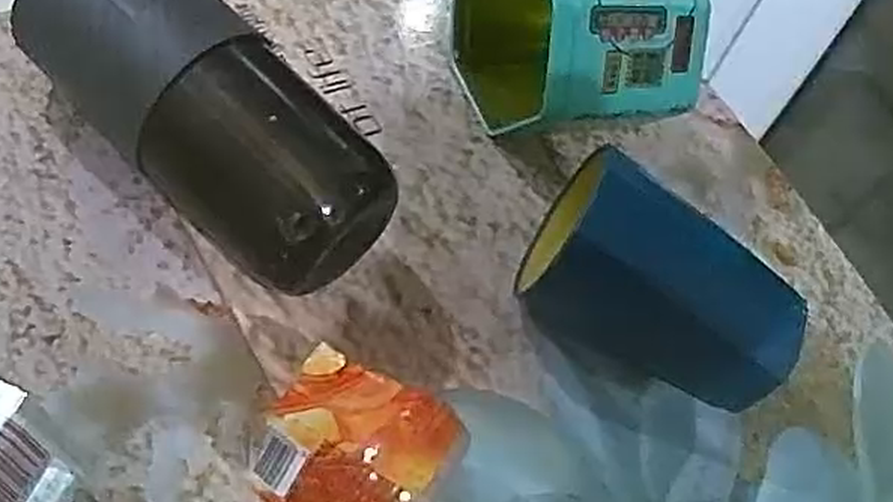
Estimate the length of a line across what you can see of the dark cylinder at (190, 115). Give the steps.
Actual span ~ 7.0 cm
Edge pixels: (138, 168), (265, 40)
Span in the image = sqrt((265 - 138)**2 + (168 - 40)**2) = 180 px
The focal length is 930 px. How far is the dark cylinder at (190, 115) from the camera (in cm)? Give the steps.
Depth = focal length * actual span / span in the image = 930 * 7.0 / 180 = 36.2 cm
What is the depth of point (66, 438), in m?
0.326
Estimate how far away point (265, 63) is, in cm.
34.3
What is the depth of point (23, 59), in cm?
41.2
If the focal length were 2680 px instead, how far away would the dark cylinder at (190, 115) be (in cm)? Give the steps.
Depth = focal length * actual span / span in the image = 2680 * 7.0 / 180 = 104.2 cm
